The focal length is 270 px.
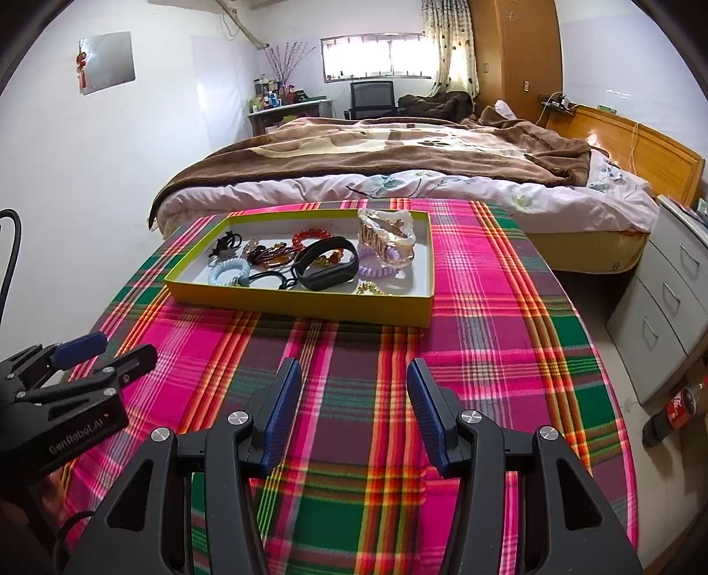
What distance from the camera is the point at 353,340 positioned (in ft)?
0.70

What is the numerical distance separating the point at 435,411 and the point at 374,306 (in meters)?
0.13

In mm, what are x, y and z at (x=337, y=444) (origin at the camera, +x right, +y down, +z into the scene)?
(-9, 92, 152)

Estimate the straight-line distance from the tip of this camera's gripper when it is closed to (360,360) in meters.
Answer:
0.07

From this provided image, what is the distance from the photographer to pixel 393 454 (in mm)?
143

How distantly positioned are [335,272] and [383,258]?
0.162 feet

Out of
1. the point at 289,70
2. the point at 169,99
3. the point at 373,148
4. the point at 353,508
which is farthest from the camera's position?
the point at 289,70

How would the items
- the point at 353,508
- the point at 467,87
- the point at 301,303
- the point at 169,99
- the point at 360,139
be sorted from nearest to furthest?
the point at 353,508, the point at 301,303, the point at 360,139, the point at 169,99, the point at 467,87

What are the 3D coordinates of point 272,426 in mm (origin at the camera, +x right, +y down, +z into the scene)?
(-24, 39, 74)

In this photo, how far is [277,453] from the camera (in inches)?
2.87

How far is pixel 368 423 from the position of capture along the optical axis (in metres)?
0.16

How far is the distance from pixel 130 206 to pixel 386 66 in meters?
2.60

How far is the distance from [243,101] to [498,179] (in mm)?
2455

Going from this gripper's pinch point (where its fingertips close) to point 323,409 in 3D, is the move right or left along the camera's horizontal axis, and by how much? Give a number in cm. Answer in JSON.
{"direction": "left", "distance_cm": 2.0}

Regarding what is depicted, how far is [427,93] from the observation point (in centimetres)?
207.5

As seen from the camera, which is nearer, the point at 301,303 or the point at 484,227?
the point at 301,303

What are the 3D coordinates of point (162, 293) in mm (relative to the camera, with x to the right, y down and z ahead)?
(-243, -5, 289)

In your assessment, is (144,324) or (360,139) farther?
(360,139)

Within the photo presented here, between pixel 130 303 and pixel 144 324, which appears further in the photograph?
pixel 130 303

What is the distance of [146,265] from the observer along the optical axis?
353 millimetres

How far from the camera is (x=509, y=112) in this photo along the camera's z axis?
1402mm

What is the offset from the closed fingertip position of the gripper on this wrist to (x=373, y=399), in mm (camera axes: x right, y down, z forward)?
(13, 32, 45)

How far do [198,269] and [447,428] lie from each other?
33.4 centimetres

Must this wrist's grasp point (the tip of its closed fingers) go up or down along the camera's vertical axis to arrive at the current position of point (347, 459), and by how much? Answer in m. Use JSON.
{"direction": "down", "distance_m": 0.062}

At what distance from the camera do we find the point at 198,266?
1.009 ft

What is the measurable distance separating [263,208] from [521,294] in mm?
414

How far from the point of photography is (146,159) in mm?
1109
